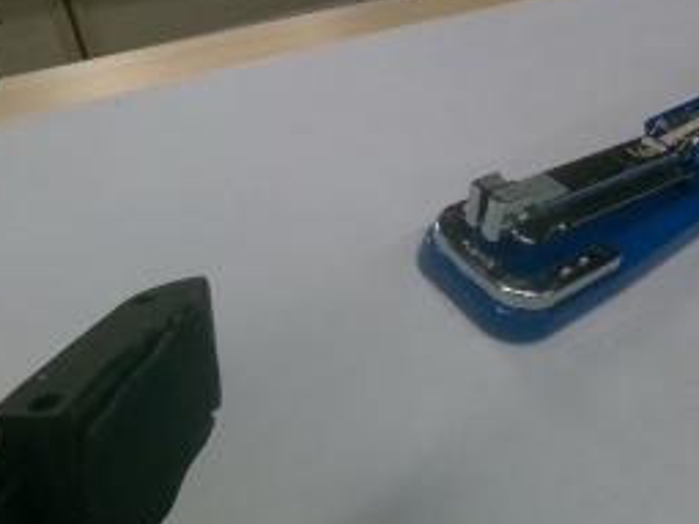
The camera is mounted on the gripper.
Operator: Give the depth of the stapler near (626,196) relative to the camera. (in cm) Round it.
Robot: About 20 cm.
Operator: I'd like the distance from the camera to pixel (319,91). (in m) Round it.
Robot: Depth: 0.31 m.
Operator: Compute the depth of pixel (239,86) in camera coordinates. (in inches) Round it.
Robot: It's about 12 in away.
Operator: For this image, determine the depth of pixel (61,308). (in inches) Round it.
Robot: 8 in from the camera.
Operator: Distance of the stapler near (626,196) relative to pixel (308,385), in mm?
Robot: That's roughly 127 mm.
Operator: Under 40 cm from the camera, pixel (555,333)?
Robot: Yes.
